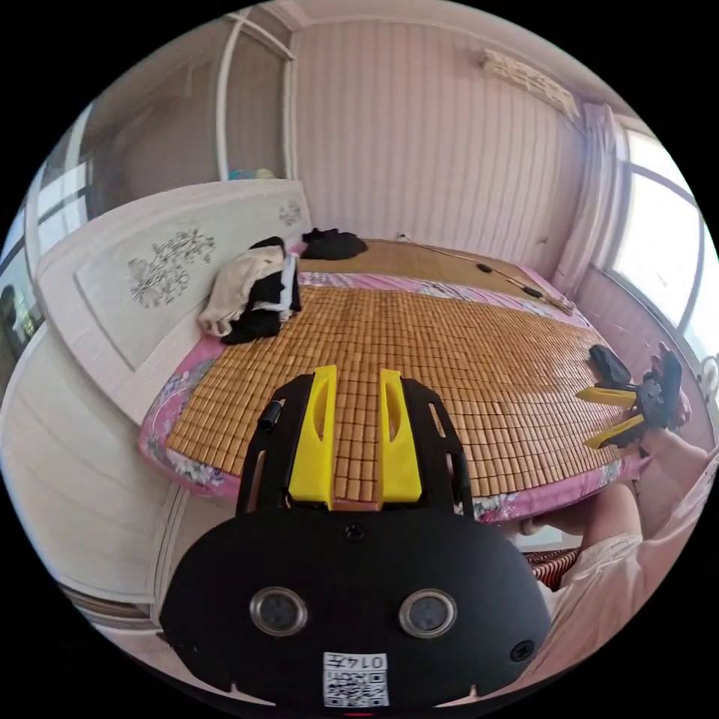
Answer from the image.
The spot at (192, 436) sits 48.6 cm from the camera.
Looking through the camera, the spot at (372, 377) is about 68.1 cm away.
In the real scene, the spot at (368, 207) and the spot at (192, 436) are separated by 231.4 cm, point to point.
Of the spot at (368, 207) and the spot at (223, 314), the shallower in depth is the spot at (223, 314).
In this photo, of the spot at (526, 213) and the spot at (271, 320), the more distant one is the spot at (526, 213).
